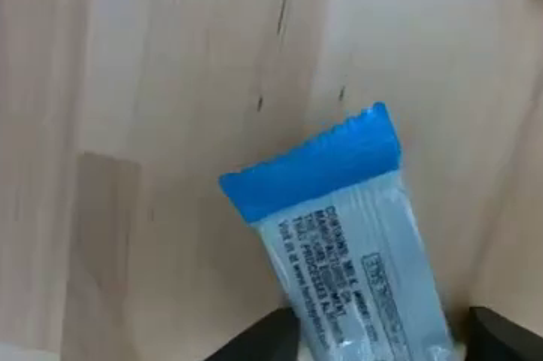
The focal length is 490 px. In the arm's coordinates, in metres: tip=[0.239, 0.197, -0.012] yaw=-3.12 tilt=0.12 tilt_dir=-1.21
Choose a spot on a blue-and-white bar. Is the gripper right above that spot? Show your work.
Blue-and-white bar: pixel (364, 342)
Spot straight below the gripper: (393, 332)
Offset right in the image ≈ -0.006 m
Offset up in the image ≈ 0.004 m
Image right, in the arm's axes = (cos(yaw), sin(yaw)) = (cos(-3.12), sin(-3.12)) = (-1.000, -0.022)
Image up, in the arm's axes = (-sin(yaw), cos(yaw)) = (0.022, -1.000)
Move = offset right × image right + offset up × image up = -0.006 × (-1.000, -0.022) + 0.004 × (0.022, -1.000) = (0.006, -0.004) m
Goal = tip + move = (0.239, 0.197) + (0.006, -0.004) = (0.245, 0.193) m
Distance to move = √(0.006² + (-0.004)²) = 0.007 m
Lined up (within 0.02 m)? 0.007 < 0.02, so yes
